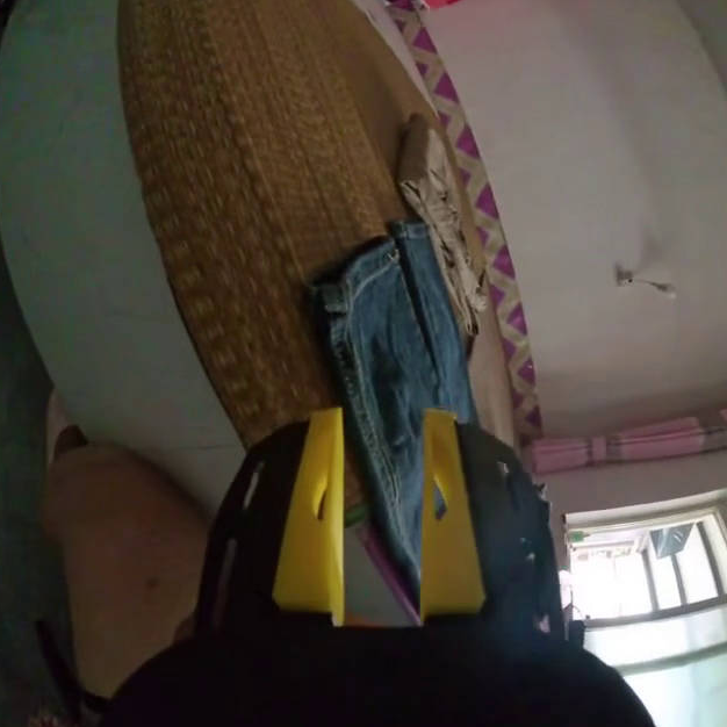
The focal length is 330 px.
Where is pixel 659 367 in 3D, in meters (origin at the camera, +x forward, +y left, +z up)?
(1.881, -2.197, 0.051)

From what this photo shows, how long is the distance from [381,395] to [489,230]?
2088 millimetres

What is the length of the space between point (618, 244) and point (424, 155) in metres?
1.96

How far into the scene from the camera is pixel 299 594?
0.06 meters

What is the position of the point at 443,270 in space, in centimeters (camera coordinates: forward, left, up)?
(56.5, -13.7, 16.6)

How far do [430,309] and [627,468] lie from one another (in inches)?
98.51

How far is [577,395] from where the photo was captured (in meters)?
2.22

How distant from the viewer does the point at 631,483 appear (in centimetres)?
180.2

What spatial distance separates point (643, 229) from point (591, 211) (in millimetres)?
370

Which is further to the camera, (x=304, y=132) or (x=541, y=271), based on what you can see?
(x=541, y=271)

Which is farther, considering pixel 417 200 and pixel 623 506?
pixel 623 506

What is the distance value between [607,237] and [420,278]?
207.0cm

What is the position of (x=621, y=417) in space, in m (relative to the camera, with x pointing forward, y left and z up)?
(2.142, -2.071, -0.371)

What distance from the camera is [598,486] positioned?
6.297ft

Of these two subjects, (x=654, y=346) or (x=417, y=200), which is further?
(x=654, y=346)

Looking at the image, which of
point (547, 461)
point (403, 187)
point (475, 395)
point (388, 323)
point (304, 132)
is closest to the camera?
point (304, 132)

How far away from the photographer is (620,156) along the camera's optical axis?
143.0cm

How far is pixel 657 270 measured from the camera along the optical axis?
1.63 meters

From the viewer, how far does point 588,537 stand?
5.894 ft

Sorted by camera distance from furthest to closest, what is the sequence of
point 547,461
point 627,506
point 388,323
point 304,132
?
1. point 547,461
2. point 627,506
3. point 388,323
4. point 304,132

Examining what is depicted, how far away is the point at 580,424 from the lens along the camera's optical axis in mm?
2295

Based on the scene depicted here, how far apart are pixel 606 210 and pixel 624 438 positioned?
163.2 cm

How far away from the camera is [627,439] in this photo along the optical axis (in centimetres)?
195.5
